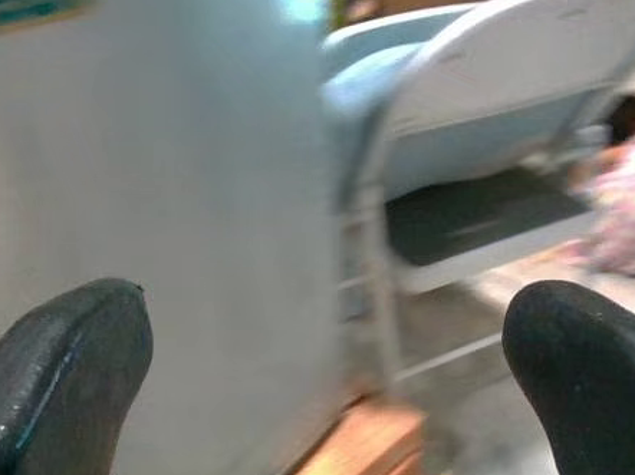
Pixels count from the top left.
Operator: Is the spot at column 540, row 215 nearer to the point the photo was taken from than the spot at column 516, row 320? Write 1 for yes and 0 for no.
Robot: 0
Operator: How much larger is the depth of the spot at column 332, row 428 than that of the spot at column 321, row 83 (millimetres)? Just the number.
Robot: 236
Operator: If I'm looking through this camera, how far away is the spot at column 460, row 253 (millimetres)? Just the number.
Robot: 835
